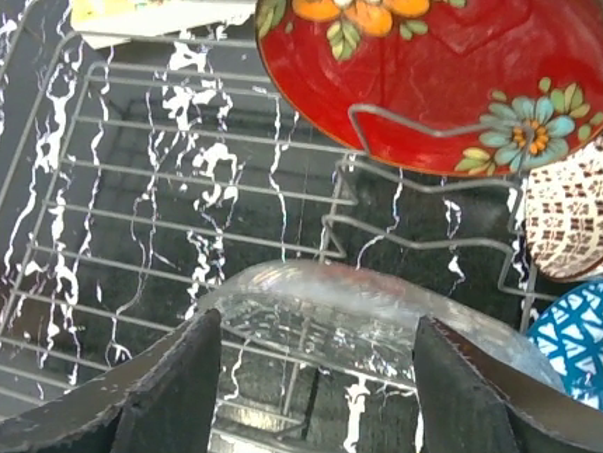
point-to-point distance the surface at (96, 328)–the surface at (533, 368) (inches): 10.7
point-to-point distance the surface at (397, 435)–the surface at (533, 369) (inches): 5.2
point-to-point distance the surface at (174, 176)–the surface at (48, 31) (inches): 7.1
depth to the surface at (533, 369) (inches): 6.8
the surface at (48, 31) camera range (inches): 17.3
the surface at (516, 6) distance to camera (inches): 8.0
more distant: the surface at (96, 328) or the surface at (397, 435): surface at (96, 328)
the surface at (174, 176) distance to camera (inches): 14.4
